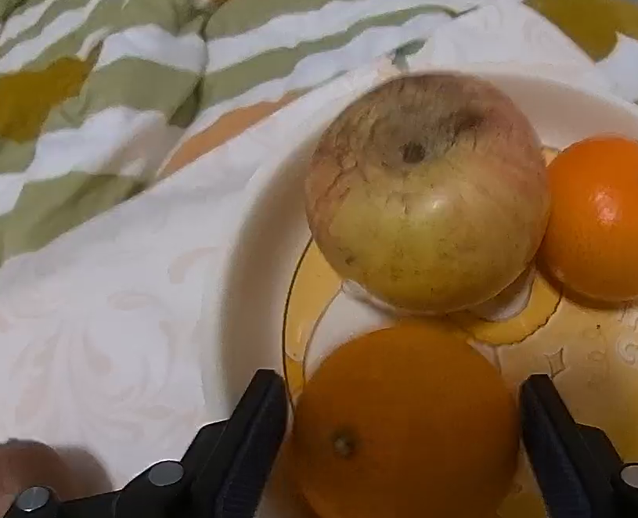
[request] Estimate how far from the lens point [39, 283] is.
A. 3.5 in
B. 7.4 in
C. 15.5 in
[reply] B
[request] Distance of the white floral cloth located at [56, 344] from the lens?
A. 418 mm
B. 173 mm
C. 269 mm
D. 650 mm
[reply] B
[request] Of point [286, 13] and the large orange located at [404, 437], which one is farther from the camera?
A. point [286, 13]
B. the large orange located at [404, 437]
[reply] A
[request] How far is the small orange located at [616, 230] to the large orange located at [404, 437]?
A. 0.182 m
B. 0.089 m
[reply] B
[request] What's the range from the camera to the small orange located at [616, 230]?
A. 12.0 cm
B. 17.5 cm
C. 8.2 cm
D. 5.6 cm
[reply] A
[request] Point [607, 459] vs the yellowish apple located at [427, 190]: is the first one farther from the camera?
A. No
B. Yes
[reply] A
